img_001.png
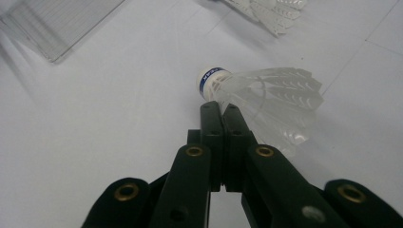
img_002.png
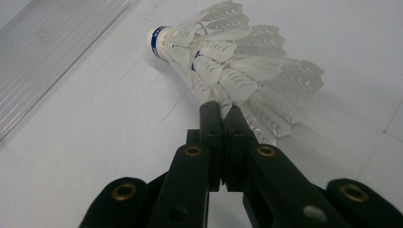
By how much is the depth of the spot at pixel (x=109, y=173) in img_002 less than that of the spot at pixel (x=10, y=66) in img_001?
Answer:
3.9 inches
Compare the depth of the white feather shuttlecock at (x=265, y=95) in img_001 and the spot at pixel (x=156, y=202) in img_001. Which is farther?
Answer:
the white feather shuttlecock at (x=265, y=95) in img_001
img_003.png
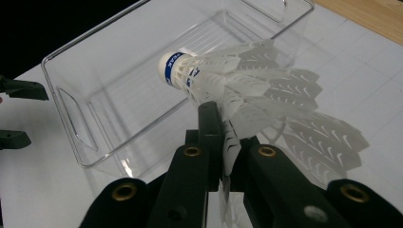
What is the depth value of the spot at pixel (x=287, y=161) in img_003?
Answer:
around 2.7 inches
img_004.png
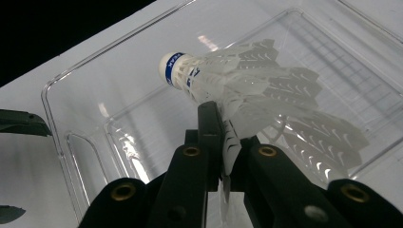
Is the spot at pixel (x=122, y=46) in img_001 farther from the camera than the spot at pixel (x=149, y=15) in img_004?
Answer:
no
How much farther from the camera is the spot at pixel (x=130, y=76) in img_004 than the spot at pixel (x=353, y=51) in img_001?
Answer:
2.7 inches
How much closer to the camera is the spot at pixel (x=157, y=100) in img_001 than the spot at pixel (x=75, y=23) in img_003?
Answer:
7.8 inches
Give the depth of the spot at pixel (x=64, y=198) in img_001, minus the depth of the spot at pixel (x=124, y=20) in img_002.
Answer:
-1.5 inches
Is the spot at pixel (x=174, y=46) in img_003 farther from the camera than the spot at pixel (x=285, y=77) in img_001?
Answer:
yes
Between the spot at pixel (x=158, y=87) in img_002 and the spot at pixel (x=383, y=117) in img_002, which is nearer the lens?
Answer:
the spot at pixel (x=383, y=117) in img_002
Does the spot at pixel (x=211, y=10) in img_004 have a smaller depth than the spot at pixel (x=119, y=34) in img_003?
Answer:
yes
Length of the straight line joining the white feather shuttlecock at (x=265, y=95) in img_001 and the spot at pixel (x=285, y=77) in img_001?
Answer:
around 0.7 inches
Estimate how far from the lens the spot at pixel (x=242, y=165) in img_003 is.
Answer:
around 3.1 inches
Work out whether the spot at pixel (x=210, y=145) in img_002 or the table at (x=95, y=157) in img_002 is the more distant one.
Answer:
the table at (x=95, y=157) in img_002
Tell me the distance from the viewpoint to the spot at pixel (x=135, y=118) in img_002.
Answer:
around 6.4 inches
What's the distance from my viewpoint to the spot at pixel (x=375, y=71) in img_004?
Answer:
around 7.6 inches
